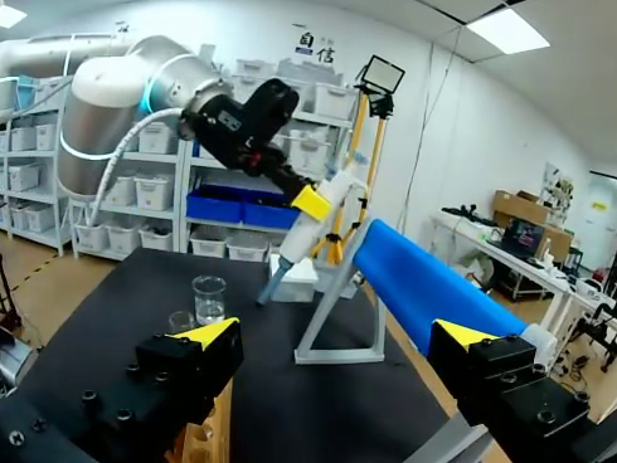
Point (421, 359) from point (343, 403), distance, in cm?
151 cm or so.
Estimate the camera's range to point (421, 359). I need it in cm.
About 154 cm.
How much larger is the depth of point (413, 101) than that of point (199, 66), in cm?
Around 200 cm deeper.
How far back from the lens is point (486, 108), in cm?
Maybe 235 cm.
How far off is point (168, 181) from whoever took this picture, in cm?
Its depth is about 177 cm.
For this image, is point (343, 403) less than 19 cm away from the camera? Write 1 for yes and 0 for no.
0
